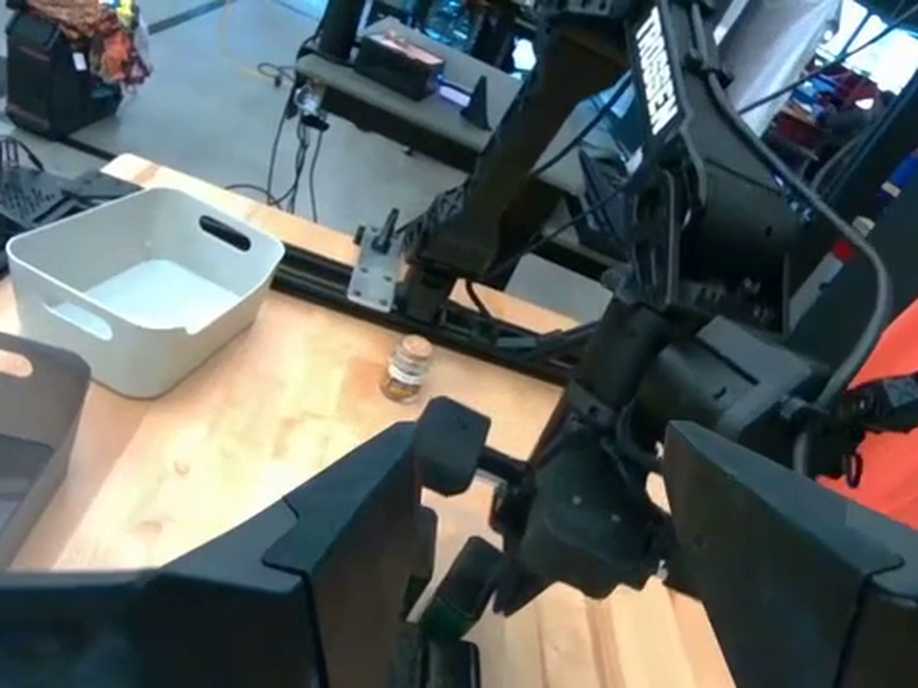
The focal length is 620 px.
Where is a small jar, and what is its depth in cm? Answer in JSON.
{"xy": [408, 369], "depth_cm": 59.5}
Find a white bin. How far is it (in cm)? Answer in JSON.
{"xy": [140, 276], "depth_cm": 59.0}
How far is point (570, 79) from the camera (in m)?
0.487
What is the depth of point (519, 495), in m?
0.340
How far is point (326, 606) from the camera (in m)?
0.063
